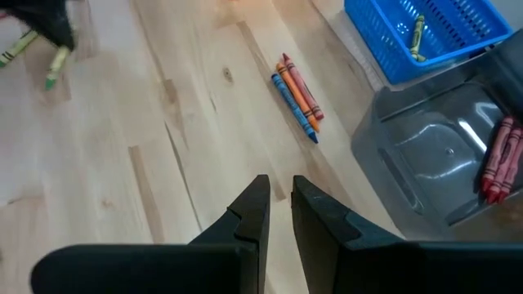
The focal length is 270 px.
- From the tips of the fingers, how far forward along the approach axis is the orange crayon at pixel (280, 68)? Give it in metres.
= 0.216
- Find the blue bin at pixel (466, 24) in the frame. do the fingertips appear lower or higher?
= lower
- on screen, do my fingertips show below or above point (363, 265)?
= above
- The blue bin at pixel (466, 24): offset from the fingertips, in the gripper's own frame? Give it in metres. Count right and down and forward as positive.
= [0.215, -0.077, 0.222]
